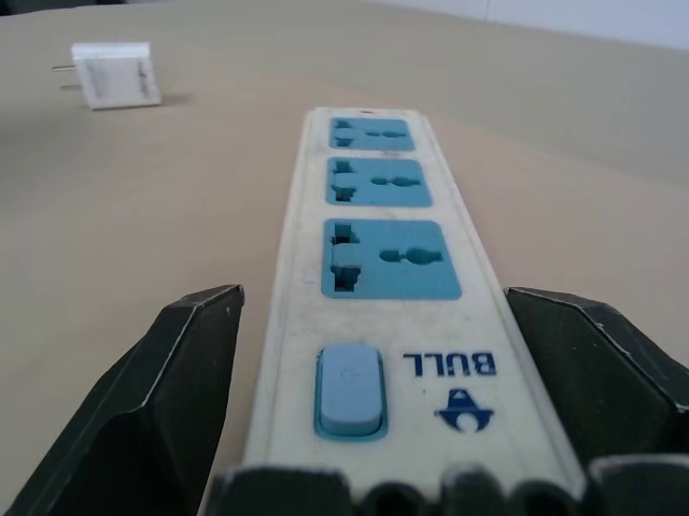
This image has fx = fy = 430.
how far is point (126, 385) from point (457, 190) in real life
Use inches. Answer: 4.5 inches
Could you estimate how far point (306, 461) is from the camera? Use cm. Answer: 6.5 centimetres
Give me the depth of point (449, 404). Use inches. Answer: 2.9 inches
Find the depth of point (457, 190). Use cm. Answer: 14.2 centimetres
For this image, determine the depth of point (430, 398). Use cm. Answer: 7.5 centimetres
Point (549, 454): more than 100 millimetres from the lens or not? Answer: no
